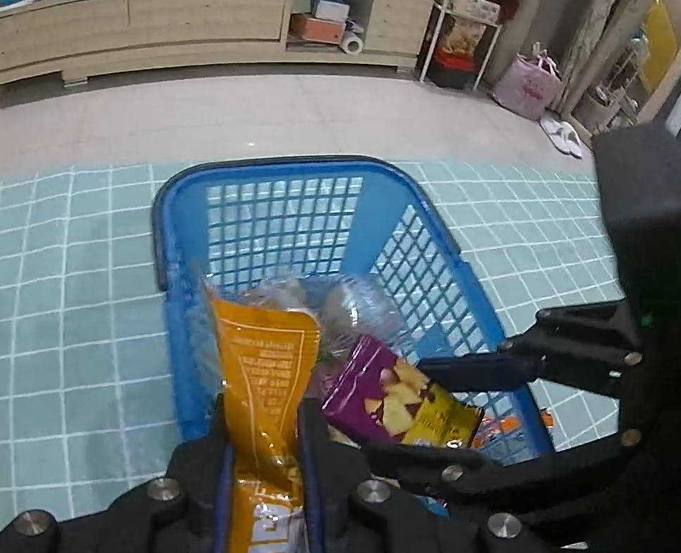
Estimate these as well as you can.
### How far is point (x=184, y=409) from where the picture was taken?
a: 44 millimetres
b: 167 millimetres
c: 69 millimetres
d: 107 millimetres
b

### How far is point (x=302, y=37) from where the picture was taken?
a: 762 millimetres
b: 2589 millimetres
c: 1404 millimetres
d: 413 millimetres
c

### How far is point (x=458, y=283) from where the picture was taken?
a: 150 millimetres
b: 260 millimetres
b

